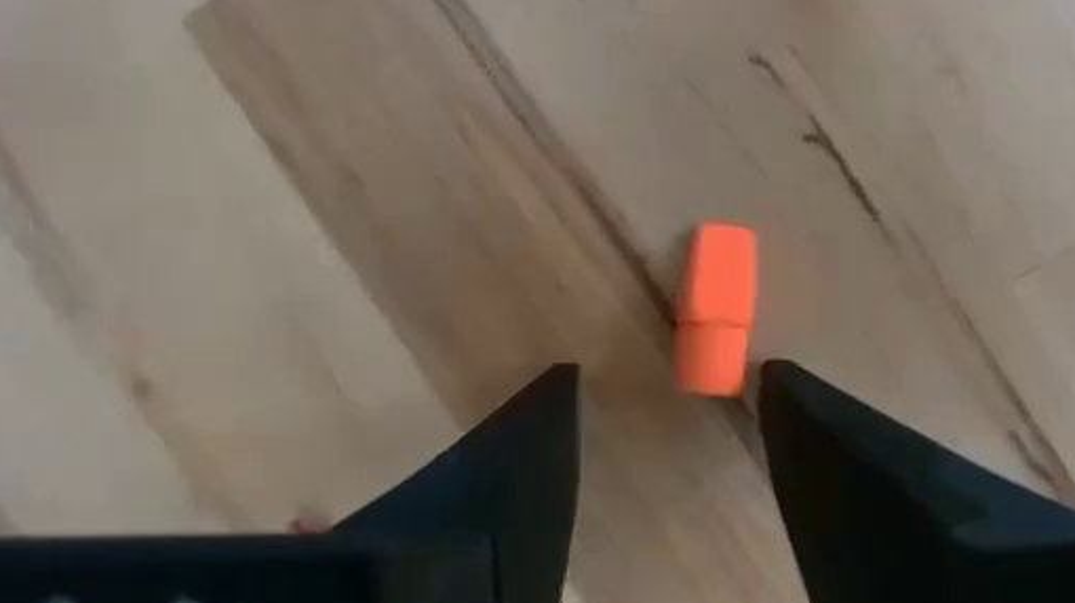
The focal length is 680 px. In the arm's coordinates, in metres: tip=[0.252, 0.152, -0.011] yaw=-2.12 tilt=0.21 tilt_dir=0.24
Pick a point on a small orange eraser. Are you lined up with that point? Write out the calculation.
Small orange eraser: at (715, 306)
Going straight down, the gripper lands at: (680, 390)
Error right in the picture: about 0.005 m
Error up in the picture: about 0.015 m
Picture right, in the arm's axes = (cos(yaw), sin(yaw)) = (cos(-2.12), sin(-2.12)) = (-0.522, -0.853)
Picture up, in the arm's axes = (-sin(yaw), cos(yaw)) = (0.853, -0.522)
Move = error right * picture right + error up * picture up = 0.005 * (-0.522, -0.853) + 0.015 * (0.853, -0.522) = (0.010, -0.012) m
New position = tip + move = (0.252, 0.152) + (0.010, -0.012) = (0.262, 0.140) m
Distance to move = sqrt(0.010^2 + (-0.012)^2) = 0.016 m
Lined up (within 0.02 m)? 0.016 < 0.02, so yes
